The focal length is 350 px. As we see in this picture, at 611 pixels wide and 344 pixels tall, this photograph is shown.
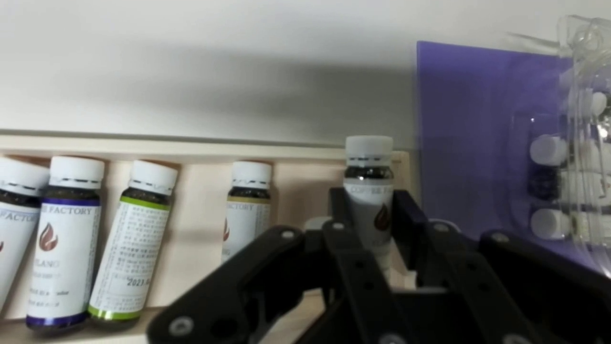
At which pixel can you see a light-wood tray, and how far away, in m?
(190, 146), 0.192 m

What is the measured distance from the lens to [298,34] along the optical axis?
0.725 feet

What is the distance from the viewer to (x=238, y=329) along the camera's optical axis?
84 millimetres

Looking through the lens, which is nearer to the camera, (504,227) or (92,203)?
(92,203)

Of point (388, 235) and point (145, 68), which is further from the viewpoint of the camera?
point (145, 68)

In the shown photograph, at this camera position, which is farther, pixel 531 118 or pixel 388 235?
pixel 531 118

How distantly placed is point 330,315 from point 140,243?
0.120 m

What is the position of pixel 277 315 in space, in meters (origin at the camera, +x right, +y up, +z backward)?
(-0.010, -0.046, -0.115)

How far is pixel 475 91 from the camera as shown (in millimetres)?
257

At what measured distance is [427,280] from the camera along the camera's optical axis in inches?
4.82

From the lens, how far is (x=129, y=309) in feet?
0.552

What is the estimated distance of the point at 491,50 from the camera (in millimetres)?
263

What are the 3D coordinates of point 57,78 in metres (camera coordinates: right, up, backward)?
(-0.129, 0.050, -0.182)

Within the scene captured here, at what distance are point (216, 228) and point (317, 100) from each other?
0.326 feet

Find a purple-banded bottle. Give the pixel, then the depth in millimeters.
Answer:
[67, 248], 162 millimeters

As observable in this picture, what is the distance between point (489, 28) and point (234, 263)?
26.4cm

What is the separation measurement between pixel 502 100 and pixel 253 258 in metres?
0.240

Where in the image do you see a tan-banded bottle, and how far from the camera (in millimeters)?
(246, 221), 184 millimeters

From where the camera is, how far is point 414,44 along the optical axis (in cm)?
24.5

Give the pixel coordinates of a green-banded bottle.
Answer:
(131, 252)

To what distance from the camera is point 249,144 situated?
21.0 cm
